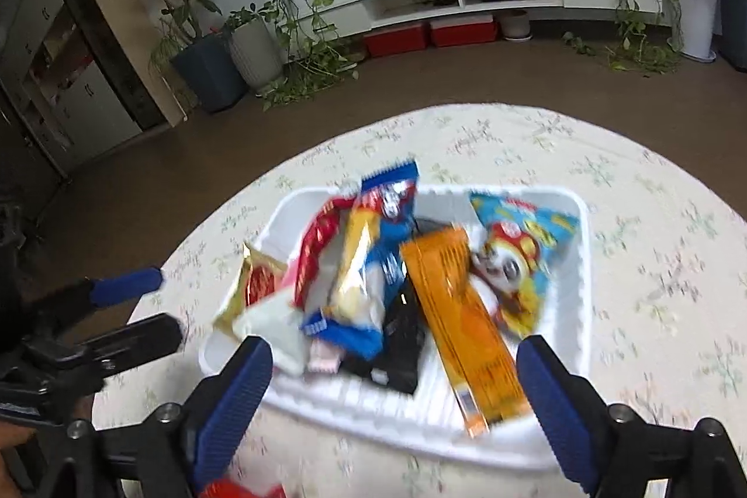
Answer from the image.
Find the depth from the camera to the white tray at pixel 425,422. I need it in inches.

Roughly 7.3 inches.

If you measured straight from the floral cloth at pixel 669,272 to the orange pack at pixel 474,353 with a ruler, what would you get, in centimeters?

It's about 15.2 centimeters.

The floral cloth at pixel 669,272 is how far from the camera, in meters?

0.193 meters from the camera.

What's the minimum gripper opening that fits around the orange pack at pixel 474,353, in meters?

About 0.033 meters.

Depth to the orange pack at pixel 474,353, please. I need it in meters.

That's 0.182 meters.

